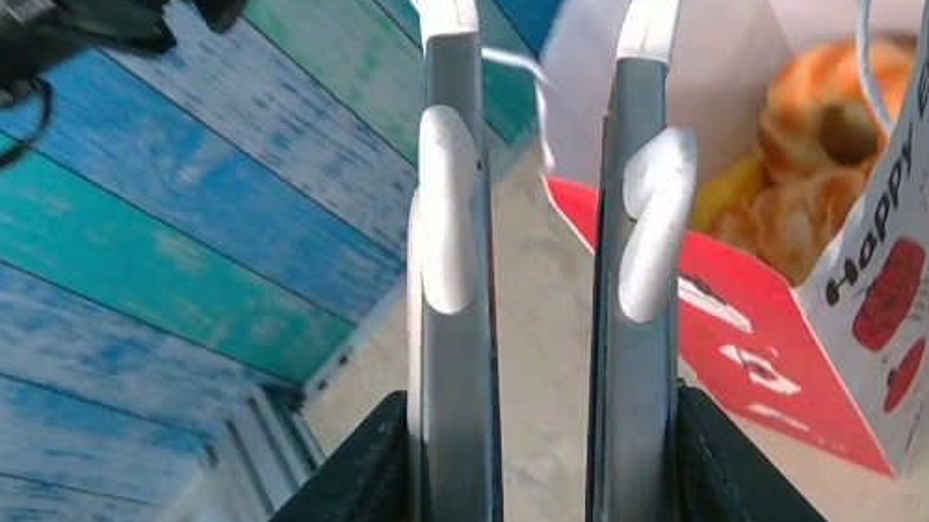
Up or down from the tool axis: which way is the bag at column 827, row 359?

Down.

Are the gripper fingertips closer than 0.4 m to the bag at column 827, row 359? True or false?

True.

